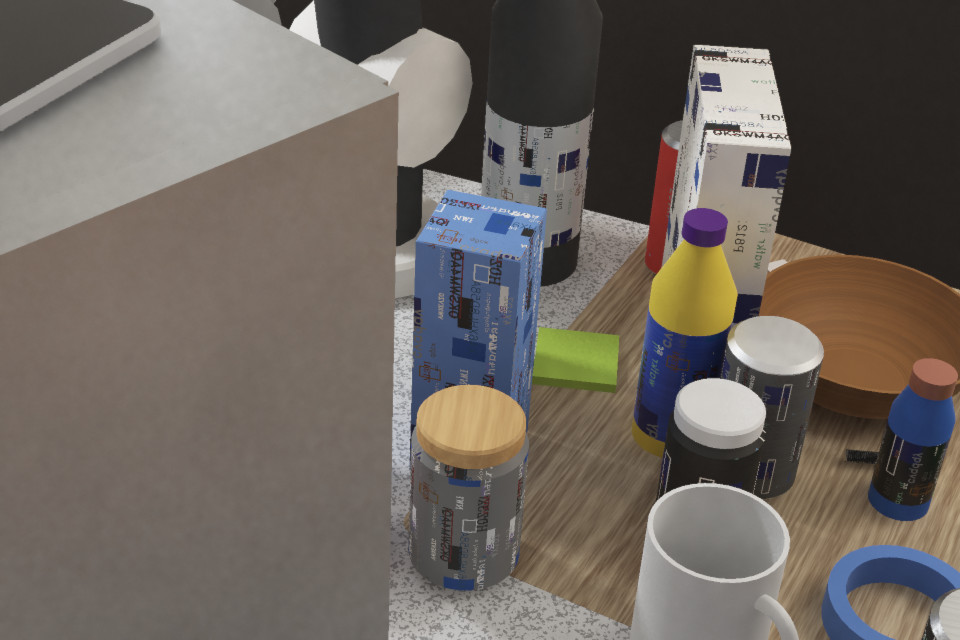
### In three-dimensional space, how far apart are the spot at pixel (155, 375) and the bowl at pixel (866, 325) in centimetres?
87.2

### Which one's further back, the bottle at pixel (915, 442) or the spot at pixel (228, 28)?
bottle at pixel (915, 442)

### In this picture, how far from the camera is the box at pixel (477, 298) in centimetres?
97.8

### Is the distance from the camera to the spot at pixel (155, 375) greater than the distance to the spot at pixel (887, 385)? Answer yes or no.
No.

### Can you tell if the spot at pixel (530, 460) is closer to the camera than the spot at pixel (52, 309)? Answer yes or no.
No.

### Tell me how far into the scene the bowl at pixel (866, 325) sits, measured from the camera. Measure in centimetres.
123.3

